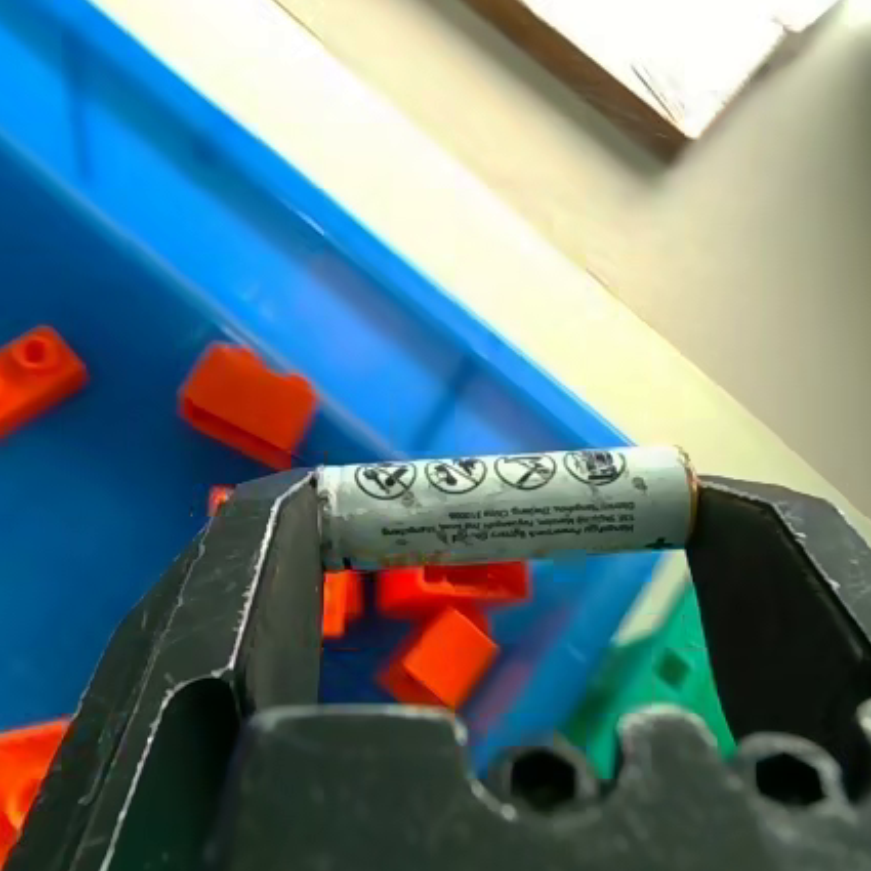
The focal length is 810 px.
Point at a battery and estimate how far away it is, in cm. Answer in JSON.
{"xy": [507, 505], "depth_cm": 10.5}
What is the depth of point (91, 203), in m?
0.221
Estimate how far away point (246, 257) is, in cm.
19.9
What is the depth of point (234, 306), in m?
0.215
